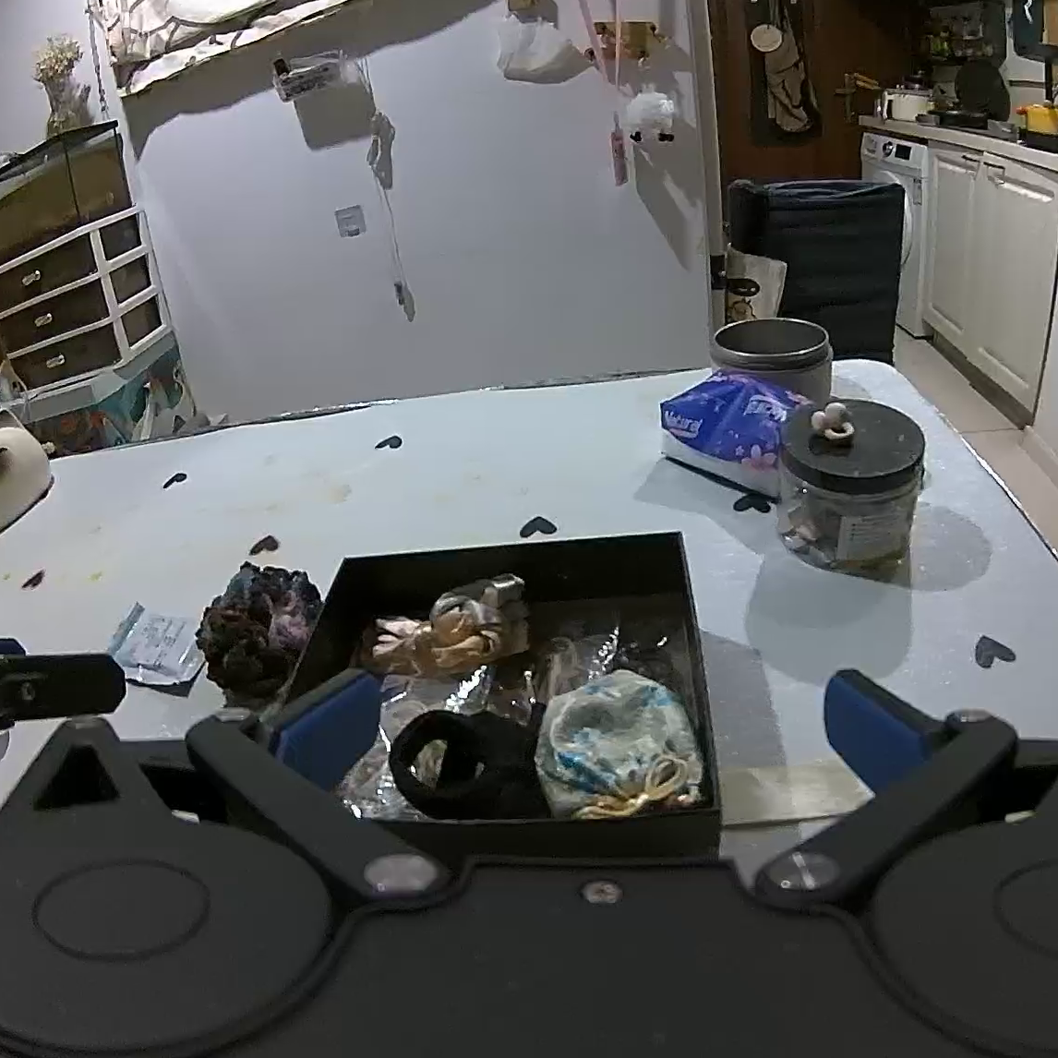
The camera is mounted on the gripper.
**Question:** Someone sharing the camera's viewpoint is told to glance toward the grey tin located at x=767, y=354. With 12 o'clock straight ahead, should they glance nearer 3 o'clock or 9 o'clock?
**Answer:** 3 o'clock

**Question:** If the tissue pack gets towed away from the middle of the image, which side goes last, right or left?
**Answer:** Left

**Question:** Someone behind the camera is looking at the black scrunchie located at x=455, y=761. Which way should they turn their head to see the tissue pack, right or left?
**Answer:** Right

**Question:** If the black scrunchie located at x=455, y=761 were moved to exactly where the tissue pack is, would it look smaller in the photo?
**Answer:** Yes

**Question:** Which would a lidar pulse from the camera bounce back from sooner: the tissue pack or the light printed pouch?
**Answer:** The light printed pouch

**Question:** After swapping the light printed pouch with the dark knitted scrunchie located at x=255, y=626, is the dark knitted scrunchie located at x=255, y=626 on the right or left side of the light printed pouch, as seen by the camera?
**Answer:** Right

